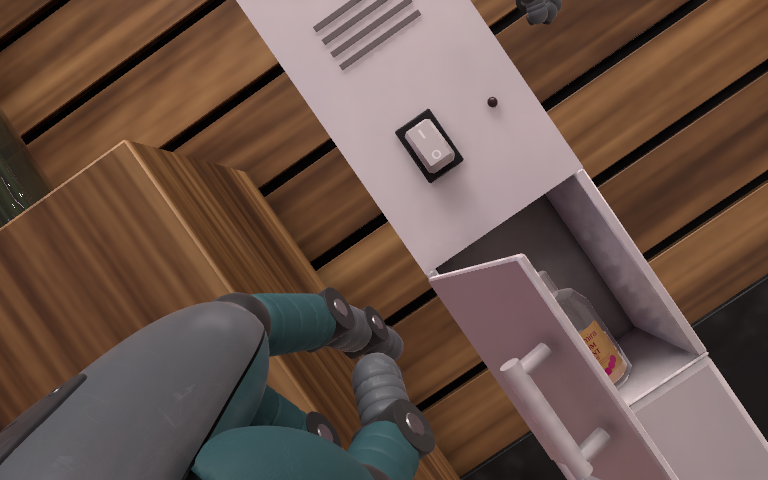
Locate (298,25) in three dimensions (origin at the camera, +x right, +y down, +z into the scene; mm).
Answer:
(-45, -112, 300)

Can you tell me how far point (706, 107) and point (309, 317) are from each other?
0.66 meters

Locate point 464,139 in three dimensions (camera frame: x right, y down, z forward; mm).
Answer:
(42, -53, 301)

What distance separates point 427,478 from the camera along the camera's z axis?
1.735 feet

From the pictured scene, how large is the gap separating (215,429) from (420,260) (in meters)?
0.21

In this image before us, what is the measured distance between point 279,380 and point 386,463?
0.25 metres

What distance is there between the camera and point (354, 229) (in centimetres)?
66.7

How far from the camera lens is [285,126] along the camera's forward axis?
66.4 centimetres

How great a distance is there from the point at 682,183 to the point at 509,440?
35.8 cm

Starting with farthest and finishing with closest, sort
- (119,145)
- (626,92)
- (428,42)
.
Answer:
1. (626,92)
2. (119,145)
3. (428,42)

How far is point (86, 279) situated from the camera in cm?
37.3

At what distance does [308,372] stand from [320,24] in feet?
0.77

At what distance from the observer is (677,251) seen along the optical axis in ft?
2.16

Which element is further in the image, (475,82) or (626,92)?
(626,92)

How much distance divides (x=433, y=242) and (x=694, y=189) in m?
0.49

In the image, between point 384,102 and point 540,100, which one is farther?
point 540,100

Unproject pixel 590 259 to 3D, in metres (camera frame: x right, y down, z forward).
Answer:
(0.137, 0.013, 0.380)

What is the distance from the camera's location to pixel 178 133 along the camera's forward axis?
667 millimetres

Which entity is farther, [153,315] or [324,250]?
[324,250]

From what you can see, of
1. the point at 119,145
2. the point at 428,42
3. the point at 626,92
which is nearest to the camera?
the point at 428,42

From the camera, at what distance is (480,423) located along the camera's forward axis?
67.5cm

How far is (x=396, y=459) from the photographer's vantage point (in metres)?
0.14

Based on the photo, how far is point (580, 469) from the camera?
213mm
